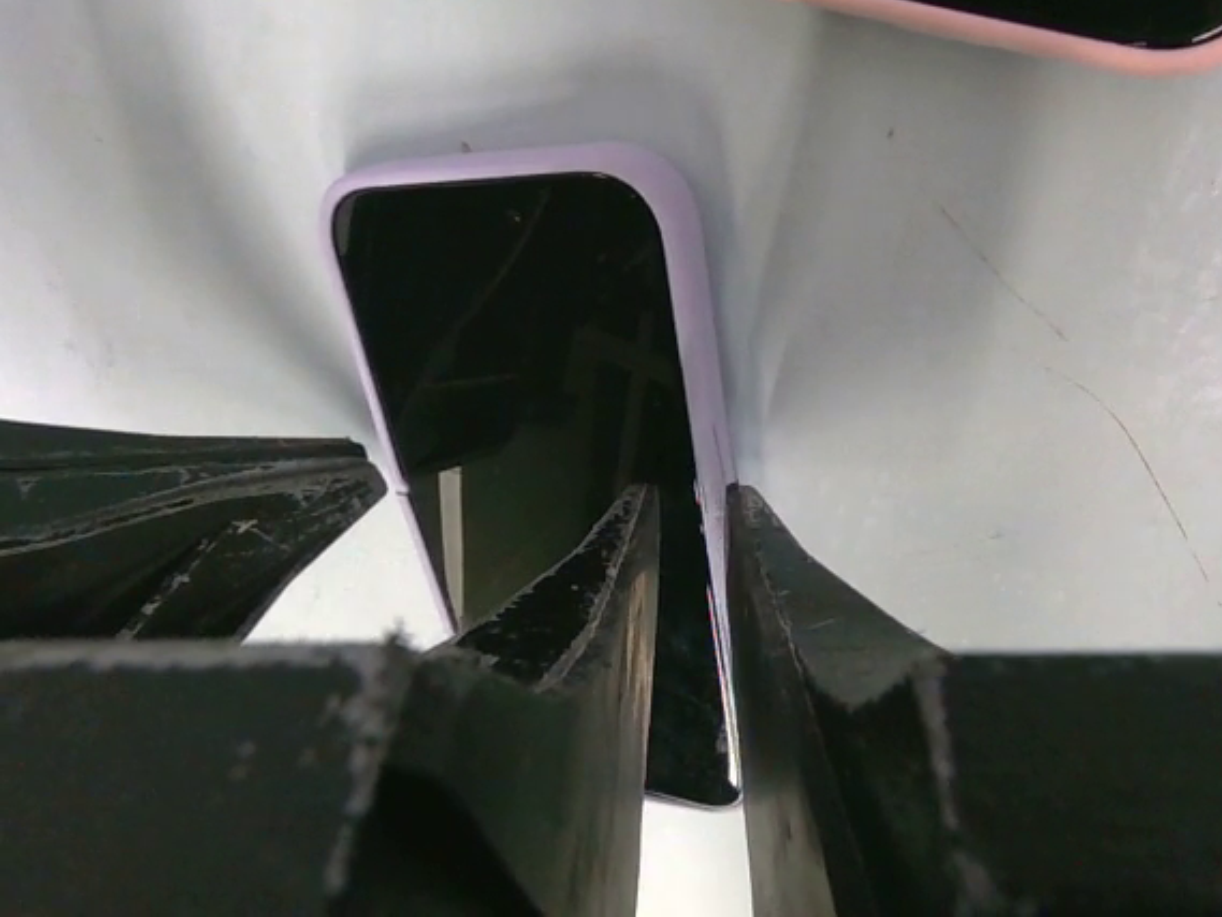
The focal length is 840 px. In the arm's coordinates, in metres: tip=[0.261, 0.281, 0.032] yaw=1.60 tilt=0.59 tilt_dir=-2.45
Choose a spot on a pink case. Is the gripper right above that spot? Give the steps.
Pink case: at (1010, 26)
Going straight down, the gripper lands at: (703, 462)
Offset right in the image: about 0.044 m
Offset up in the image: about 0.076 m
Image right, in the arm's axes = (cos(yaw), sin(yaw)) = (cos(1.60), sin(1.60)) = (-0.029, 1.000)
Image up, in the arm's axes = (-sin(yaw), cos(yaw)) = (-1.000, -0.029)
Move = offset right * image right + offset up * image up = 0.044 * (-0.029, 1.000) + 0.076 * (-1.000, -0.029) = (-0.077, 0.042) m
New position = tip + move = (0.261, 0.281) + (-0.077, 0.042) = (0.184, 0.323) m
Distance to move = sqrt((-0.077)^2 + 0.042^2) = 0.088 m
Lined up (within 0.02 m)? 0.088 >= 0.02, so no
